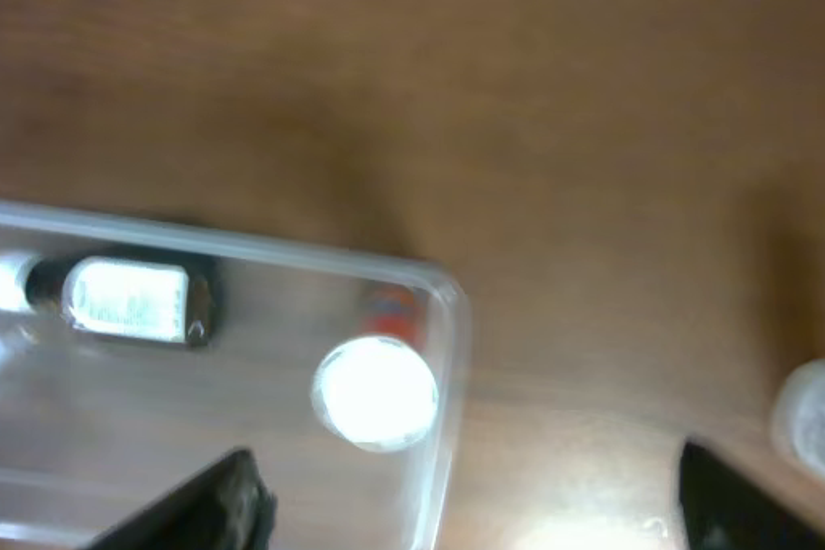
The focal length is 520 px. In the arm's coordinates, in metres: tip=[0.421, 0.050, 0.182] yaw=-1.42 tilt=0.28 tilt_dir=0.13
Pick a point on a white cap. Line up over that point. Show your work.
White cap: at (4, 270)
Spot straight below the gripper: (447, 299)
Offset right in the picture ≈ -0.223 m
Offset up in the picture ≈ 0.018 m
Picture right, in the arm's axes = (cos(yaw), sin(yaw)) = (cos(-1.42), sin(-1.42)) = (0.150, -0.989)
Picture up, in the arm's axes = (-sin(yaw), cos(yaw)) = (0.989, 0.150)
Move = offset right * picture right + offset up * picture up = -0.223 * (0.150, -0.989) + 0.018 * (0.989, 0.150) = (-0.016, 0.223) m
Goal = tip + move = (0.421, 0.050) + (-0.016, 0.223) = (0.405, 0.273) m
Length of the move = sqrt((-0.016)^2 + 0.223^2) = 0.224 m
Lined up before moving (within 0.02 m)? 0.224 >= 0.02, so no
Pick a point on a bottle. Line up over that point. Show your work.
Bottle: at (127, 293)
Spot straight below the gripper: (447, 299)
Offset right in the picture ≈ -0.155 m
Offset up in the picture ≈ 0.008 m
Picture right, in the arm's axes = (cos(yaw), sin(yaw)) = (cos(-1.42), sin(-1.42)) = (0.150, -0.989)
Picture up, in the arm's axes = (-sin(yaw), cos(yaw)) = (0.989, 0.150)
Move = offset right * picture right + offset up * picture up = -0.155 * (0.150, -0.989) + 0.008 * (0.989, 0.150) = (-0.015, 0.154) m
Goal = tip + move = (0.421, 0.050) + (-0.015, 0.154) = (0.406, 0.204) m
Length of the move = sqrt((-0.015)^2 + 0.154^2) = 0.155 m
Lined up before moving (within 0.02 m)? 0.155 >= 0.02, so no
